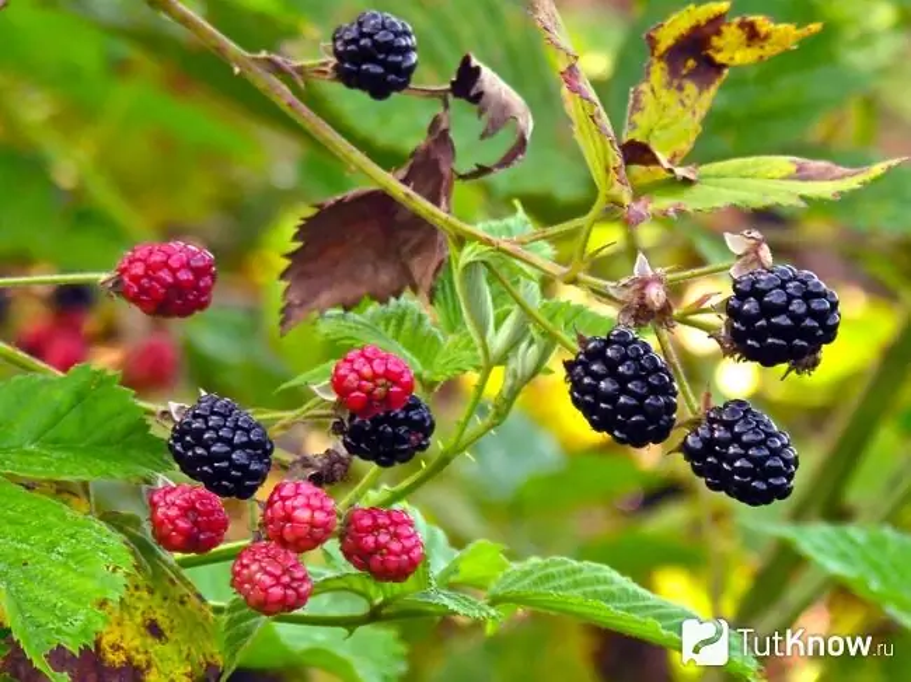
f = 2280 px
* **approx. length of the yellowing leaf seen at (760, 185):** 4 cm.
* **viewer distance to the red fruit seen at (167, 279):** 40 cm.
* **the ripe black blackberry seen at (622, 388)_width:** 2 cm.
